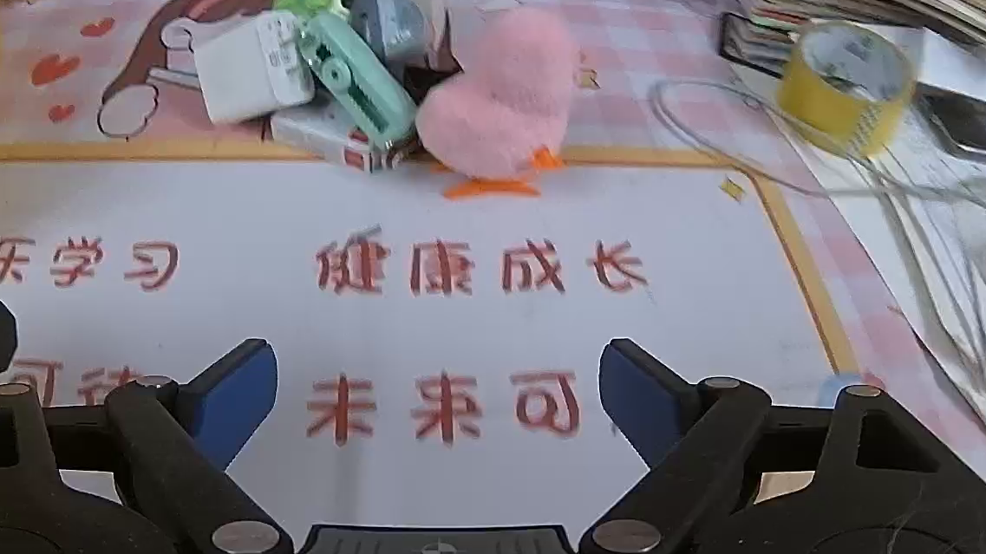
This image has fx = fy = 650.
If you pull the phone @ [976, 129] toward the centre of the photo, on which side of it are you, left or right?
left

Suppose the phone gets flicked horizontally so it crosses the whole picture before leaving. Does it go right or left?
left

